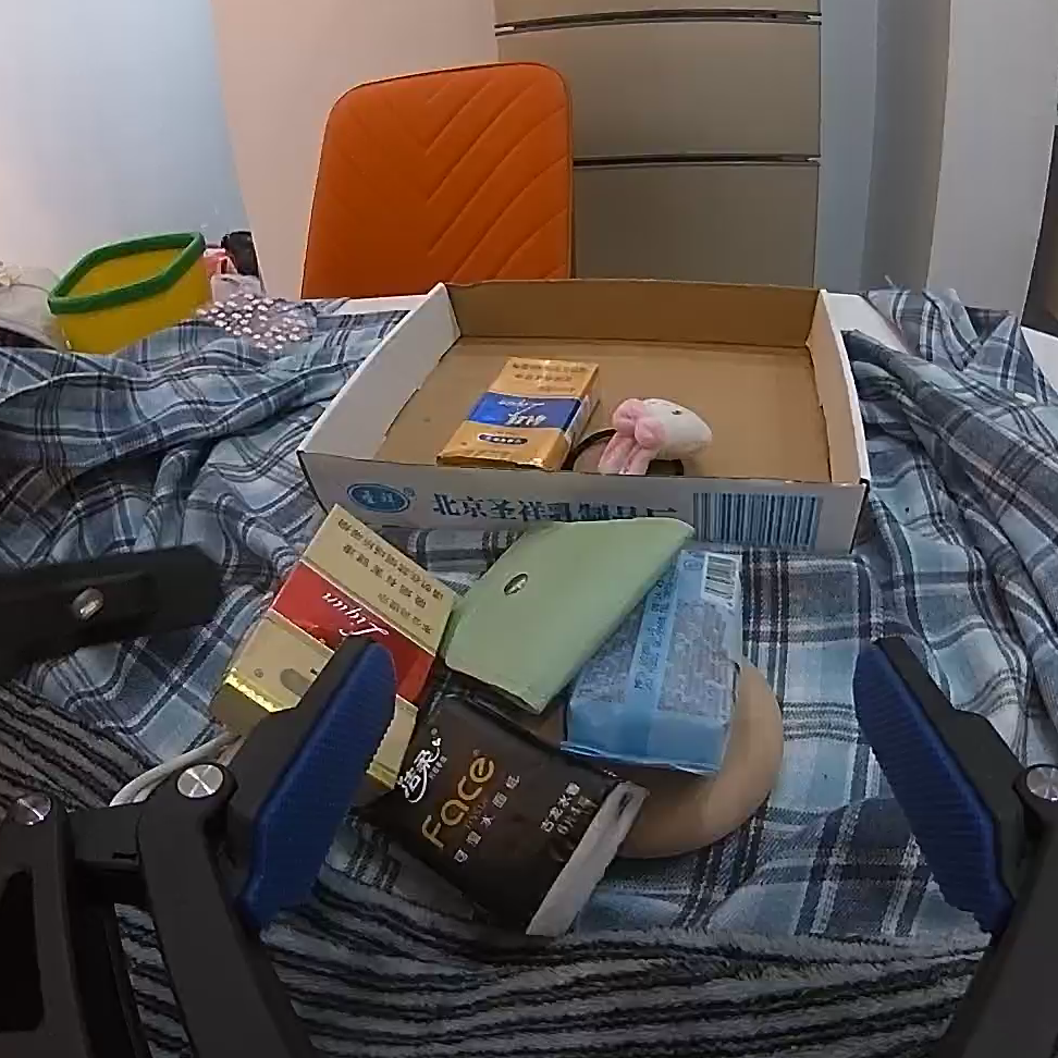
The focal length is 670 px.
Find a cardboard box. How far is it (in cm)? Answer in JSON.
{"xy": [755, 358], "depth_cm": 38.5}
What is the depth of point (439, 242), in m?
0.691
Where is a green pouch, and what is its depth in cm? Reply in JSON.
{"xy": [544, 609], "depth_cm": 19.3}
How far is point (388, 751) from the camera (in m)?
0.169
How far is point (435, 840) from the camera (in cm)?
14.8
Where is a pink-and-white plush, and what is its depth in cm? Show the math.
Location: (647, 427)
Edge pixels: (614, 434), (710, 441)
Size in pixels = sqrt((710 - 614)**2 + (441 - 434)**2) = 96 px
Actual size ~ 4.3 cm
Depth = focal length * actual size / size in pixels = 670 * 4.3 / 96 = 30.0 cm
